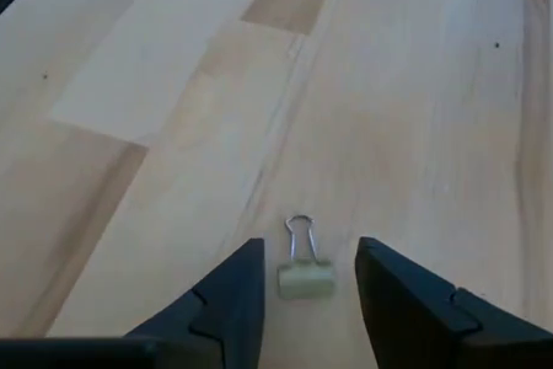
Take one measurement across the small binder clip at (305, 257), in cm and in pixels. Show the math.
Real size ≈ 2.5 cm
Edge pixels: (305, 215), (305, 298)
Size in pixels = 298 − 215 = 83 px
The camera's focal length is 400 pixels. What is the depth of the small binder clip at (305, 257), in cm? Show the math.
Depth = focal length × real size ÷ size in pixels = 400 × 2.5 ÷ 83 = 12.0 cm
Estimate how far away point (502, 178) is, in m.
0.130
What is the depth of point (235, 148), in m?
0.137
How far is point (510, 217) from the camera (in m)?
0.124
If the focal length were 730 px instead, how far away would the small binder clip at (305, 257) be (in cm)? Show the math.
Depth = focal length × real size ÷ size in pixels = 730 × 2.5 ÷ 83 = 22.0 cm
